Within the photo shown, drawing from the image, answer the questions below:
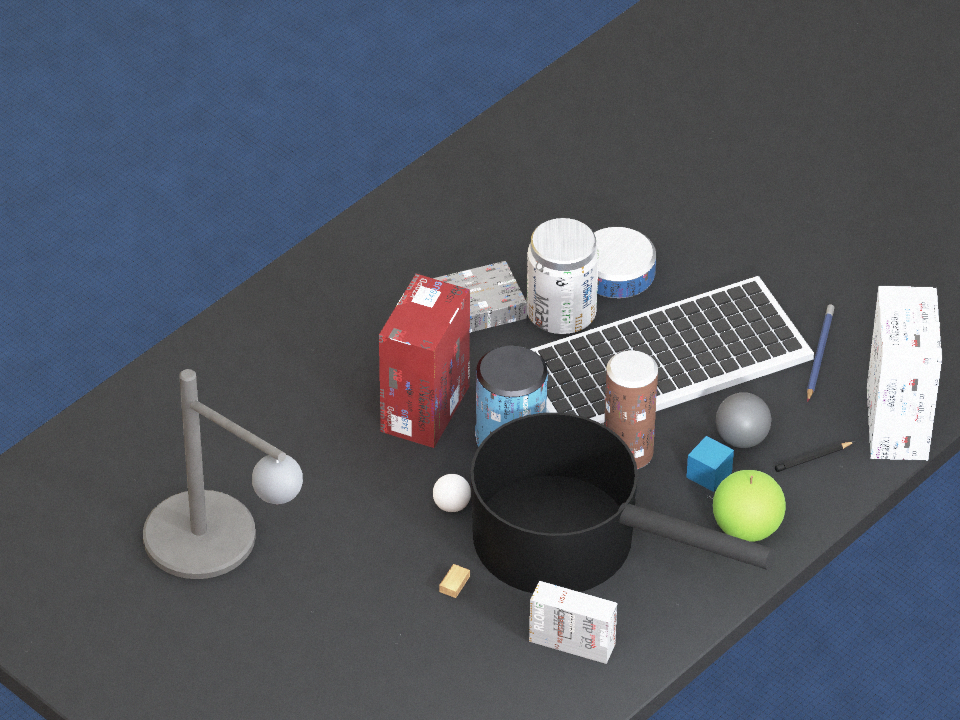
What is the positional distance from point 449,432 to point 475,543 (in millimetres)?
169

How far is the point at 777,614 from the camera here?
4985 millimetres

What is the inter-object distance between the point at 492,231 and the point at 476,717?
69.3 centimetres

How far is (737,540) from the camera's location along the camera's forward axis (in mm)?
3687

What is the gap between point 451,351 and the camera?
3890 millimetres

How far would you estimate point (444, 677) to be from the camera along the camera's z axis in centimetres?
371.6

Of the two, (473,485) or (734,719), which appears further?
(734,719)

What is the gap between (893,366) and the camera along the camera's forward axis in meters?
3.82

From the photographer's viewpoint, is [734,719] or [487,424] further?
[734,719]

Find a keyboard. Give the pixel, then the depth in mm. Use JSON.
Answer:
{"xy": [680, 347], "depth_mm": 4015}

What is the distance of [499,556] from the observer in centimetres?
377.8

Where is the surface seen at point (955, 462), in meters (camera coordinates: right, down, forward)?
(0.662, 0.143, 5.179)

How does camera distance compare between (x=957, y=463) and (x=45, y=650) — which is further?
(x=957, y=463)

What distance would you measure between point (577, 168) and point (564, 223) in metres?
0.24

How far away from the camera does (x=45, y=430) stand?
12.951ft

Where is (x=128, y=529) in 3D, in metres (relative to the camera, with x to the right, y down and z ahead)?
(-0.364, 0.175, 3.851)

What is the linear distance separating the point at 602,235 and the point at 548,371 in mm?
202

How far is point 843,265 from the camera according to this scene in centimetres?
412.9
